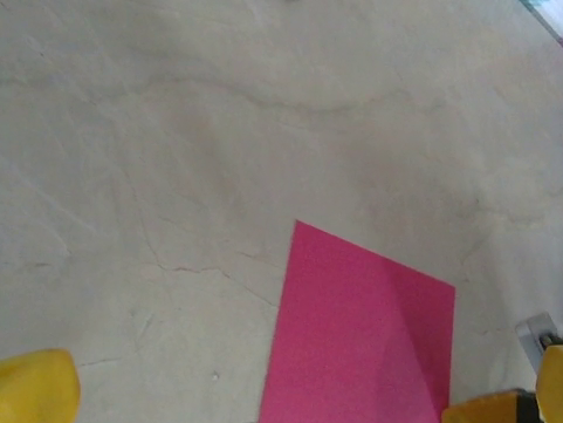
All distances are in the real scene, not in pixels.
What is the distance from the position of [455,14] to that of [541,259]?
0.30m

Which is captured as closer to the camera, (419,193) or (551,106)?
(419,193)

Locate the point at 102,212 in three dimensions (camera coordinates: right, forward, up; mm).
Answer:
(-93, 243, 0)

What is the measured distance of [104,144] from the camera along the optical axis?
0.817ft

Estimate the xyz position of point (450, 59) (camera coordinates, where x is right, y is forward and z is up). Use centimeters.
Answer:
(18.1, 47.8, 16.3)

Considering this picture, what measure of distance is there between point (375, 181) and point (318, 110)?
0.246 ft

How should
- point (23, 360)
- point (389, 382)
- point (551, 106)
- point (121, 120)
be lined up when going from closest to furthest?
1. point (23, 360)
2. point (121, 120)
3. point (389, 382)
4. point (551, 106)

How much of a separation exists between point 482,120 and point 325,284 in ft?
0.99

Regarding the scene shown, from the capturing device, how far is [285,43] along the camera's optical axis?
33.9 centimetres

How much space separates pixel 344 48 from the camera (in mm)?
378

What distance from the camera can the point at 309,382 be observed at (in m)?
0.30

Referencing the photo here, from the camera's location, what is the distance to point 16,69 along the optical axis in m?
0.23

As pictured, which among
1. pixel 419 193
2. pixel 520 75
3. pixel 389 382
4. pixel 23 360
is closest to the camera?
pixel 23 360

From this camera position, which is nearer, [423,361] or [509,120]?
[423,361]

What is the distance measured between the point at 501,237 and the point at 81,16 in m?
0.44

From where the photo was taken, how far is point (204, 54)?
295 mm

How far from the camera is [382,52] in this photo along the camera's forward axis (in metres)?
0.41

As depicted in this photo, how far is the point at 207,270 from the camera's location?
27.3cm

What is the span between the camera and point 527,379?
1.532 ft

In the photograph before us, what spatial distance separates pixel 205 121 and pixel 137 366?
0.479 feet

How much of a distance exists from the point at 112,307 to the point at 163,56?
5.83 inches

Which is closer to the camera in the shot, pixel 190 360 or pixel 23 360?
pixel 23 360

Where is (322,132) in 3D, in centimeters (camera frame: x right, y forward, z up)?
(3.1, 34.7, 6.0)
